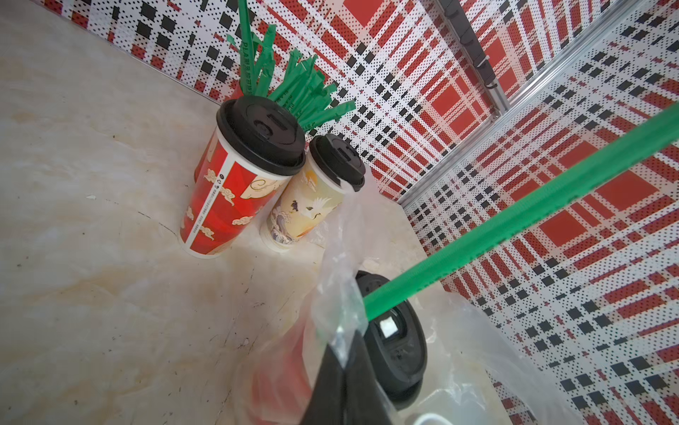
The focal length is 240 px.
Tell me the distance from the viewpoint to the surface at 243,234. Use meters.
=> Approximately 0.359 meters
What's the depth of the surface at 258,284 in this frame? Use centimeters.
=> Approximately 32.4 centimeters
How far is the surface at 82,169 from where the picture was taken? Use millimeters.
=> Approximately 266 millimeters
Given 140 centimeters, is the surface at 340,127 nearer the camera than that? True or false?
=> True
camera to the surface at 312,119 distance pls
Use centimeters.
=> Approximately 32.0 centimeters
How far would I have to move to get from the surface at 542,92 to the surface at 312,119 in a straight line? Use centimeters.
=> Approximately 80.4 centimeters
